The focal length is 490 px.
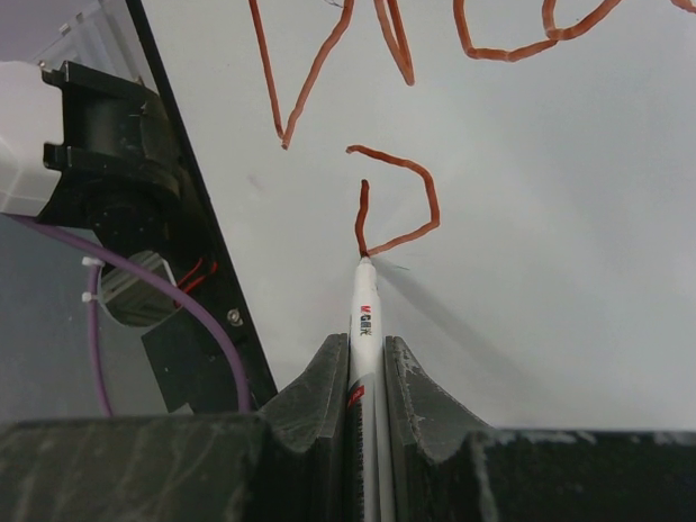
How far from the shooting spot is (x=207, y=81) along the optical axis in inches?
6.98

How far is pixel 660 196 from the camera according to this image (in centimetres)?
13.9

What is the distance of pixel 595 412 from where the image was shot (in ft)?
0.628

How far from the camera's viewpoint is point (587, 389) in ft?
0.615

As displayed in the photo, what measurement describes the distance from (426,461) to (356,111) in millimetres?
132

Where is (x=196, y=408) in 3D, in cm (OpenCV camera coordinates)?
(-11.2, 11.0, 36.7)

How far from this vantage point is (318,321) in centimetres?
23.2

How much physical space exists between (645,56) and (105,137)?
26.2cm

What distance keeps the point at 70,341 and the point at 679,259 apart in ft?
1.445

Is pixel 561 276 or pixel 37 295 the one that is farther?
pixel 37 295

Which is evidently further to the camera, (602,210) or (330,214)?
(330,214)

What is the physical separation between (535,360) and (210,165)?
0.153 meters

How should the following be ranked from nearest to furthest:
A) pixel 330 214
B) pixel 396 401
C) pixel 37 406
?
1. pixel 396 401
2. pixel 330 214
3. pixel 37 406

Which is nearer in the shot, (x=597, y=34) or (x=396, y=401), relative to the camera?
(x=396, y=401)

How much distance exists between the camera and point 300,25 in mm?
154

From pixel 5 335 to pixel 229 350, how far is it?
25.7cm

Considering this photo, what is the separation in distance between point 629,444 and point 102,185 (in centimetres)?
28.7

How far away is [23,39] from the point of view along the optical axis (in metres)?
0.504

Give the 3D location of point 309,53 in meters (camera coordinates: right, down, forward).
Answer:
(-0.012, -0.067, 0.158)

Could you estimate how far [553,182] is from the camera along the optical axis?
5.93 inches

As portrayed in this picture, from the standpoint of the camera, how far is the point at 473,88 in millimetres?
146

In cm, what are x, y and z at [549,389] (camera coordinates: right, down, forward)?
(8.3, 5.3, 19.6)

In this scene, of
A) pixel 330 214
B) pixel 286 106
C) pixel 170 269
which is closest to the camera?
pixel 286 106
